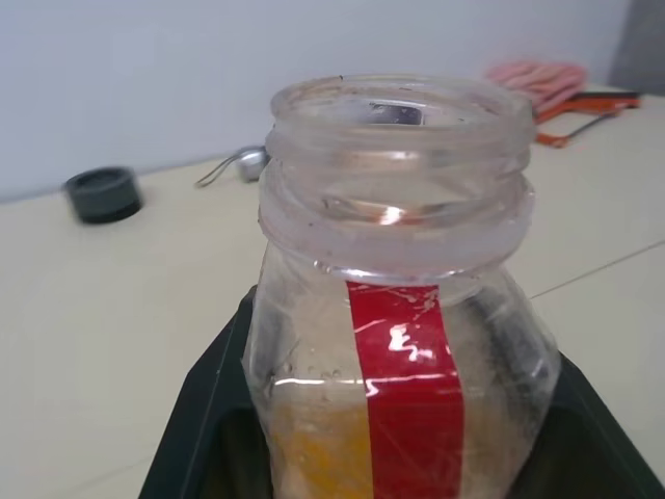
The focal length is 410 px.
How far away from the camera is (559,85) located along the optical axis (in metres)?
0.65

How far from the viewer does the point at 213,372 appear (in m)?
0.07

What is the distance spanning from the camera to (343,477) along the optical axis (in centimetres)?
6.3

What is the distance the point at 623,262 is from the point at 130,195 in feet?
1.48

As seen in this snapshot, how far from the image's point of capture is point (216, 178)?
48.5cm

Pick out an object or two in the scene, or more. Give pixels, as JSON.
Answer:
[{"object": "red strip", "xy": [405, 395]}]

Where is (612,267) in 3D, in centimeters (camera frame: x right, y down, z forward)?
(20.5, 1.2, 30.0)

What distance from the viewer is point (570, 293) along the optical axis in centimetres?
27.5

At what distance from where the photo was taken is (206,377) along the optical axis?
0.214 feet

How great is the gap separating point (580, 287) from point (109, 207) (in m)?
0.42

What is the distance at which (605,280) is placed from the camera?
28.8 centimetres

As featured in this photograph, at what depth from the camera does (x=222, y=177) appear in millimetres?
486

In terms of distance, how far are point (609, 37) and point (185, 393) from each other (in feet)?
3.15

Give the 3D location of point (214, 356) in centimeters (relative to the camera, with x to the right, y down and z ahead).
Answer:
(-2.0, 1.8, 6.9)
